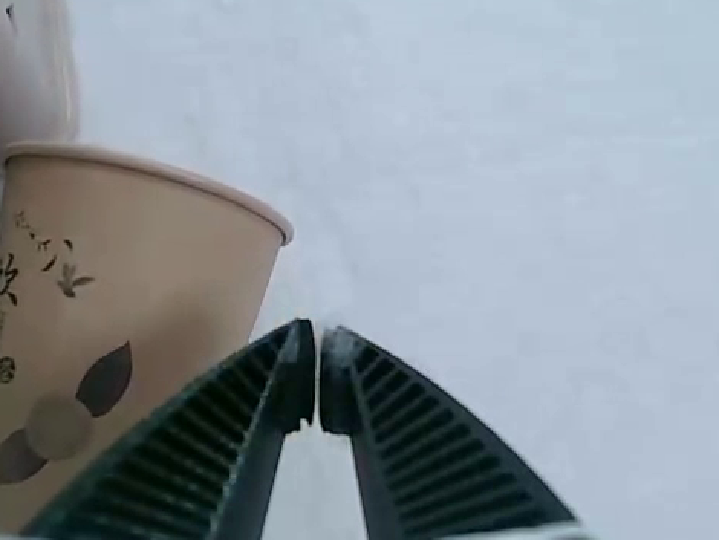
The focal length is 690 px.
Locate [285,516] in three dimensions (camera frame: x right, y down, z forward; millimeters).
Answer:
(-21, 71, 203)

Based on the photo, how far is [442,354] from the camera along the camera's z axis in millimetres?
215

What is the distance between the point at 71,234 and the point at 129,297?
0.018m

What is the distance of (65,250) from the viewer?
5.70 inches

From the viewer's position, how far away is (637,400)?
0.219 meters

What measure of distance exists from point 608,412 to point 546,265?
0.048m

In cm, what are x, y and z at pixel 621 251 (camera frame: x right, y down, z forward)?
(8.4, -0.6, 22.7)

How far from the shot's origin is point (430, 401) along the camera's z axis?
111 mm

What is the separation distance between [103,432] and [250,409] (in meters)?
0.051

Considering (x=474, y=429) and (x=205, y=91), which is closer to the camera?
(x=474, y=429)

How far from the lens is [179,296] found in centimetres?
15.1

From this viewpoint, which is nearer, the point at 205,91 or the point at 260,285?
the point at 260,285

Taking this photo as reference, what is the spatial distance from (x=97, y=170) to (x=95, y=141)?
8.2 centimetres

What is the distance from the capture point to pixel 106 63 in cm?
22.2

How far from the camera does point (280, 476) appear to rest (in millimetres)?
204

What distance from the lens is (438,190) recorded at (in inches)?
8.86

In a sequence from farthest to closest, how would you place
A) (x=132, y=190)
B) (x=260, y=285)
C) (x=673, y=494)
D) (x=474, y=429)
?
(x=673, y=494), (x=260, y=285), (x=132, y=190), (x=474, y=429)

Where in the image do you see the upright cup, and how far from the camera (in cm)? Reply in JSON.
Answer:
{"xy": [101, 352], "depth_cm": 14.5}
